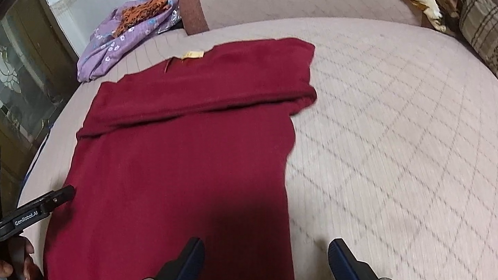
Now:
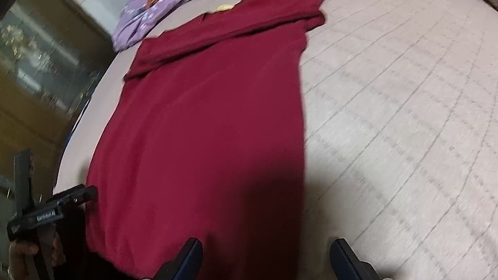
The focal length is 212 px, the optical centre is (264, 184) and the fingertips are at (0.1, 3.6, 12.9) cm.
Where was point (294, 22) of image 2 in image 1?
[279, 103]
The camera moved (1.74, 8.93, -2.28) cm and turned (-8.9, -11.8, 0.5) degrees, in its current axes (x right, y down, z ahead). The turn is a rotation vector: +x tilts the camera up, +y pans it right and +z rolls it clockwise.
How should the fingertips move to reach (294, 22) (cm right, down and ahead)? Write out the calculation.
Same point in image 1: (279, 103)
Lens distortion: too large to triangulate
Depth by eye ≈ 21.5 cm
Right of the camera ≈ 3.9 cm
Down from the camera ≈ -21.3 cm
From the fingertips = (right, down, depth) − fingertips = (3.9, -21.3, 21.5) − (0.1, 3.6, 12.9) = (3.8, -24.9, 8.6) cm
Between the fingers? no
